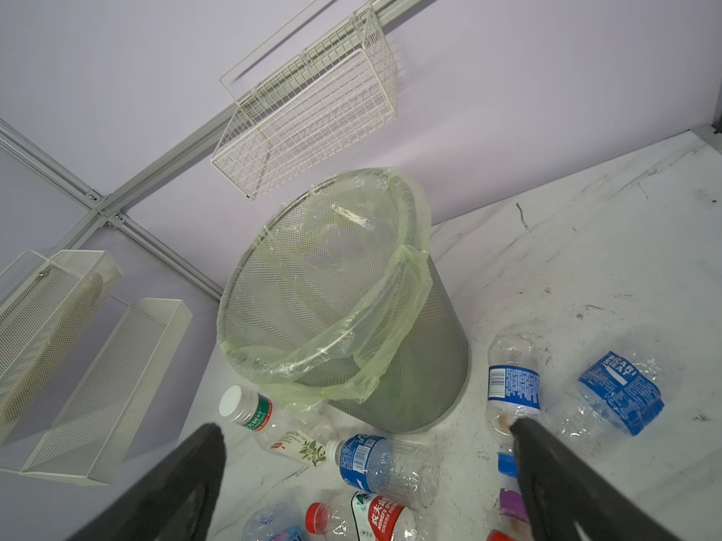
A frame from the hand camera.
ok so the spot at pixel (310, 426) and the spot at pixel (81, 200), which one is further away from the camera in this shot The spot at pixel (81, 200)
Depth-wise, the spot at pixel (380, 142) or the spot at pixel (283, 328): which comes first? The spot at pixel (283, 328)
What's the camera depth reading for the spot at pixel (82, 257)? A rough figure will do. 59 centimetres
